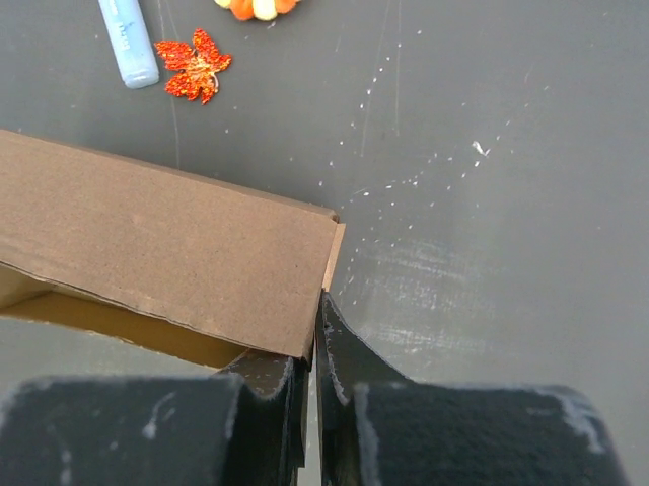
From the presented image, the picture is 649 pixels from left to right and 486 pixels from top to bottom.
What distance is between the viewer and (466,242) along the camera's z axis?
0.867 feet

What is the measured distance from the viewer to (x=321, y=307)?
0.126 meters

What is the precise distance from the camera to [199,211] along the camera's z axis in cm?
11.2

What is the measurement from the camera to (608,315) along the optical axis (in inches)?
10.44

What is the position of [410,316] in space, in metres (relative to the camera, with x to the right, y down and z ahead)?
(0.057, 0.047, 0.265)

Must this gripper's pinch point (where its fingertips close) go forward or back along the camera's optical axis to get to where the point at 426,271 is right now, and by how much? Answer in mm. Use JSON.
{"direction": "forward", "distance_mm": 115}

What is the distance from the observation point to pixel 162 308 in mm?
97

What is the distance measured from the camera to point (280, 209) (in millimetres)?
117

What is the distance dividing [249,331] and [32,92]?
27.1 centimetres

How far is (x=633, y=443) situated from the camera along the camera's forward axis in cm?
26.5

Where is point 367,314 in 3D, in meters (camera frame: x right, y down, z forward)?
(0.029, 0.045, 0.264)

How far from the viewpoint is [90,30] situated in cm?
26.2

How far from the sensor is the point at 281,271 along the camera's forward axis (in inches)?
4.16

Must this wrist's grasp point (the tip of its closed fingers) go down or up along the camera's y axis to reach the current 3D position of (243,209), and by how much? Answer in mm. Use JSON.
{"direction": "up", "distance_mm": 31}

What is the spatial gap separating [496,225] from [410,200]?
0.197 feet

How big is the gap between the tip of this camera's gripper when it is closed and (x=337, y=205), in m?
0.125

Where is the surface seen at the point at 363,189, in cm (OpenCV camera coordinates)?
(2.6, -3.7, 26.4)

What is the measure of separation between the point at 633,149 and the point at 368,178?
18.0cm

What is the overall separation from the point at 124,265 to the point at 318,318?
0.054m

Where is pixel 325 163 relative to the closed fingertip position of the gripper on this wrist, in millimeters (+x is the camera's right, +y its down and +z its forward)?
(4, -75, 115)

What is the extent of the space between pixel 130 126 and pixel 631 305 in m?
0.357

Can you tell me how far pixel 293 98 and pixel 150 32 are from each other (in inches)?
4.14
